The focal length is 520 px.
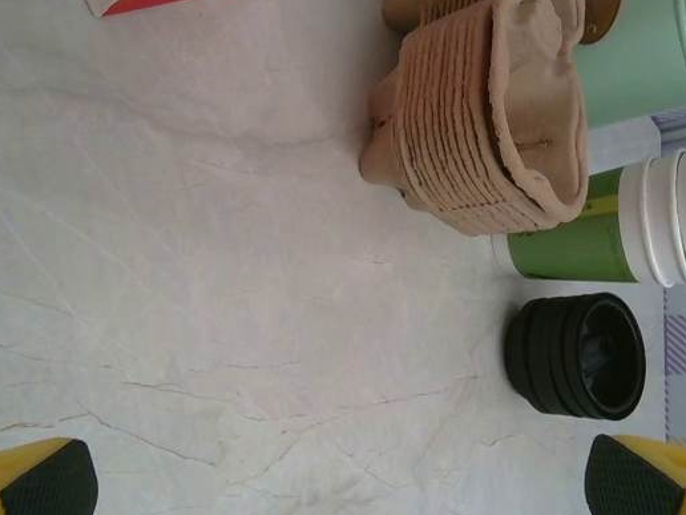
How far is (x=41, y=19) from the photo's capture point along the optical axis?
0.187m

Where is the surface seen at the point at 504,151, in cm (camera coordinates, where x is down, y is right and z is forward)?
(-4.5, 6.8, 22.1)

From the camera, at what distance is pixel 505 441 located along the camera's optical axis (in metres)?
0.391

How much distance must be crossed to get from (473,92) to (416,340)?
0.157m

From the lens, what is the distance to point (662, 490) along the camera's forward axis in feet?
0.240

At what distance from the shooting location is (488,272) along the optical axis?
1.297ft

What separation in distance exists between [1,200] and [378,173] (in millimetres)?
180

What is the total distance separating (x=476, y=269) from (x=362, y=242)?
0.122 meters

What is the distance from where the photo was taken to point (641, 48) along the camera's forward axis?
1.100 feet

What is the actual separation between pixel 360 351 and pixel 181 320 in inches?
4.33

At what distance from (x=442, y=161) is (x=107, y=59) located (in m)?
0.147

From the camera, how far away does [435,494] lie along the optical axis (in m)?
0.325

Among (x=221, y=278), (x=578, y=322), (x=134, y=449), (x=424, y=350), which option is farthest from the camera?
(x=578, y=322)

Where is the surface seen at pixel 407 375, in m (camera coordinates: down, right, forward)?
(0.072, 0.039, 0.316)

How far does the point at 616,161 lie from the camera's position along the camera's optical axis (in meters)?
0.636

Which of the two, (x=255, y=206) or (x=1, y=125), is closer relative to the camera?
(x=1, y=125)

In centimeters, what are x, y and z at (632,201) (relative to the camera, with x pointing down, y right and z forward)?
(-3.4, 17.6, 31.9)

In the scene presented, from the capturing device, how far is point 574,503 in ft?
1.532

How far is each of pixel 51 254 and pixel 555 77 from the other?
0.269 metres

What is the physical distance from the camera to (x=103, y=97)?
0.658ft

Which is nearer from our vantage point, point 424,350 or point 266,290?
point 266,290

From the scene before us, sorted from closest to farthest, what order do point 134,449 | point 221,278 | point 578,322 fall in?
1. point 134,449
2. point 221,278
3. point 578,322

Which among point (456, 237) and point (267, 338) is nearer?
point (267, 338)
